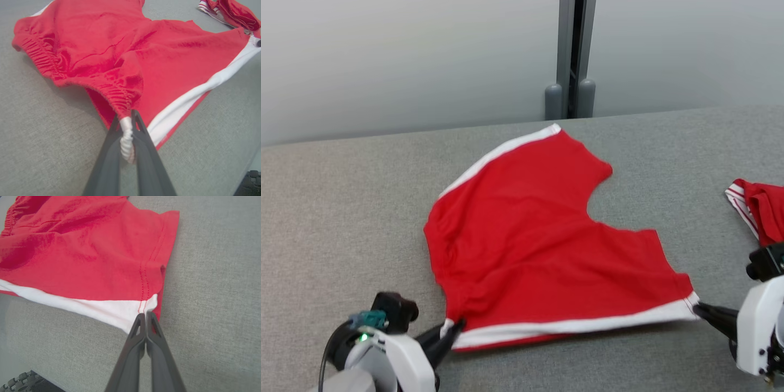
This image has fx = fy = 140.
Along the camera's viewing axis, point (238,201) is 17.2 cm out.
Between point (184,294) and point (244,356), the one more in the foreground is point (244,356).
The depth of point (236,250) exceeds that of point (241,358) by 3.6 cm.
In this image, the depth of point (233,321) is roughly 12.2 cm.
